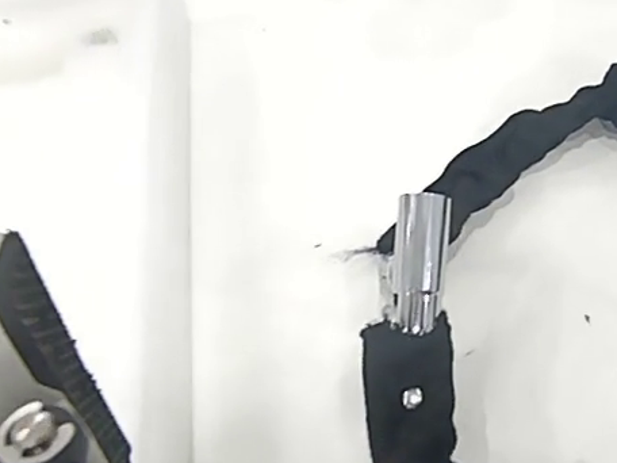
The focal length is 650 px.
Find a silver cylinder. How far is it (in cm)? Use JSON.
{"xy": [417, 257], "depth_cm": 22.2}
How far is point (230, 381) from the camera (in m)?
0.24
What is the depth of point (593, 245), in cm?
26.1
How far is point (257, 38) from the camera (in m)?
0.34
